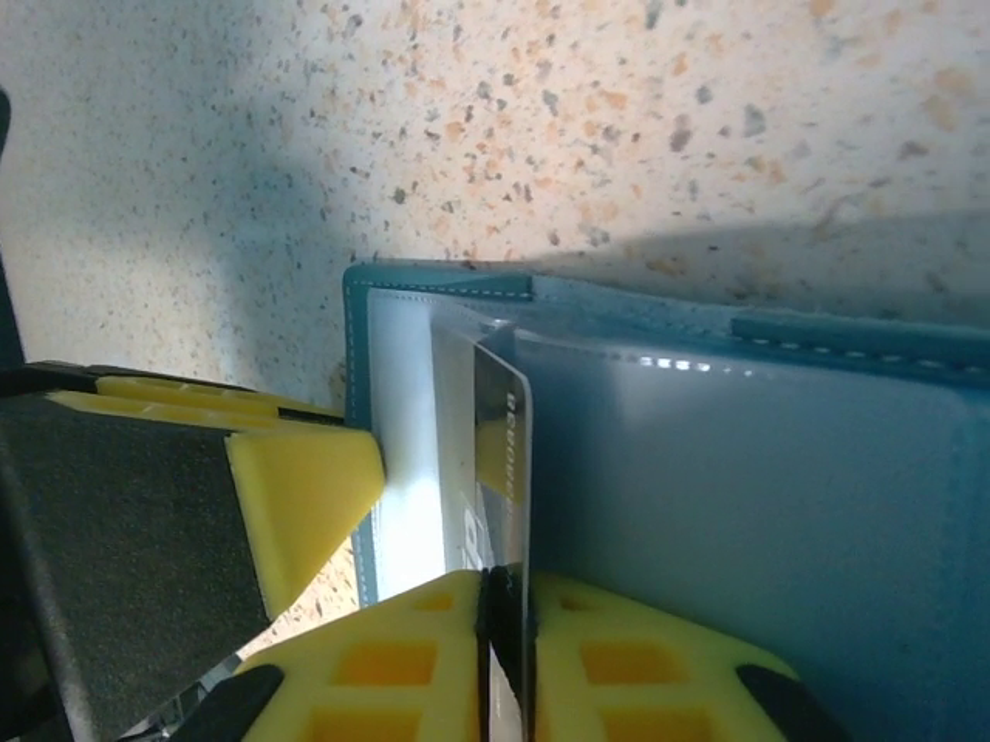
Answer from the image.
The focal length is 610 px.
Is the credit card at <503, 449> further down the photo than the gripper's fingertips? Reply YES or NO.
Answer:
NO
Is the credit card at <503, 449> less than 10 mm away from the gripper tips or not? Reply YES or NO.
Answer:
NO
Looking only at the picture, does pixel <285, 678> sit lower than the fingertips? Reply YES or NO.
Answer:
YES
